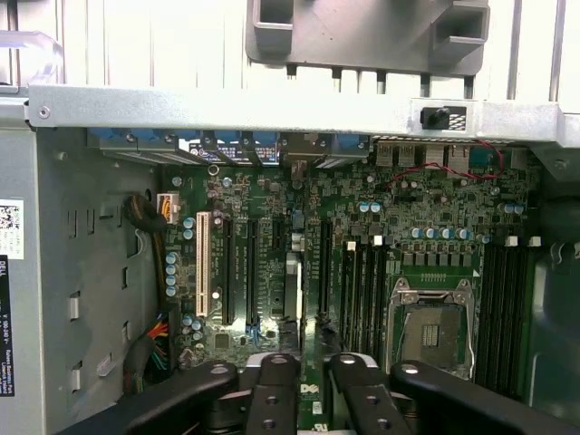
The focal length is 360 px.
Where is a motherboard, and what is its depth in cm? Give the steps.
Position in the image: (357, 257)
Edges: (177, 306), (487, 271)
Apparent span = √((487 − 177)² + (306 − 271)²) = 312 px
Actual span ≈ 26.9 cm
Depth = focal length × actual span / apparent span = 360 × 26.9 / 312 = 31.0 cm
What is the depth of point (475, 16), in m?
0.27
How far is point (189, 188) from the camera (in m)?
0.30
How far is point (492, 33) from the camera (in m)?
0.32
